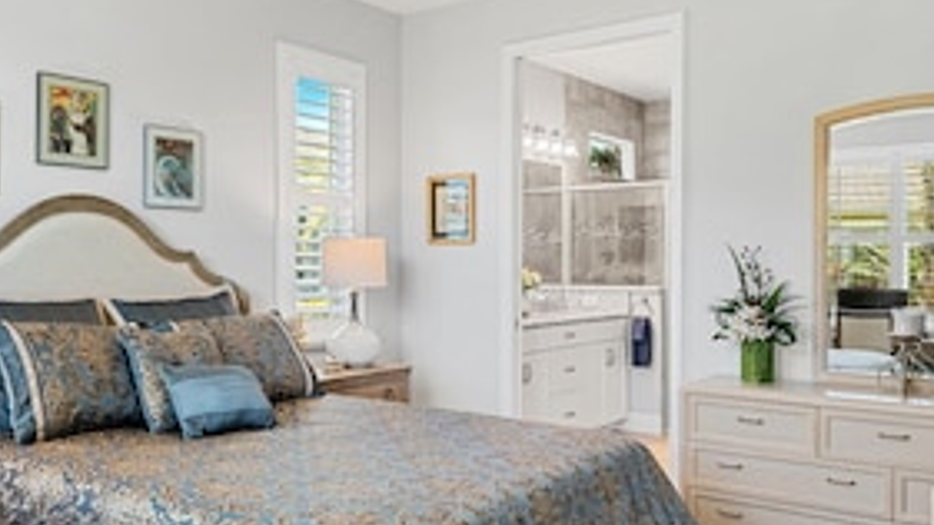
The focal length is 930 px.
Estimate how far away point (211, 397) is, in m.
3.035
